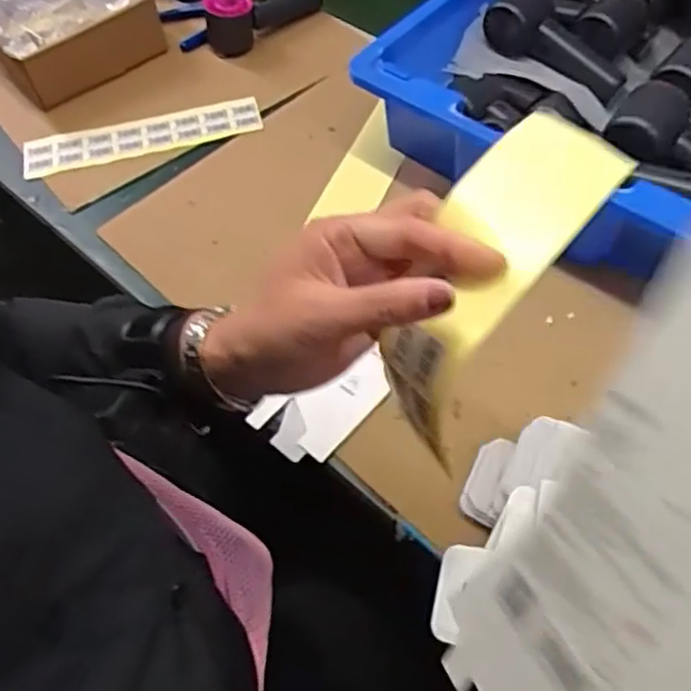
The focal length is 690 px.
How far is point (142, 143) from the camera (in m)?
0.76
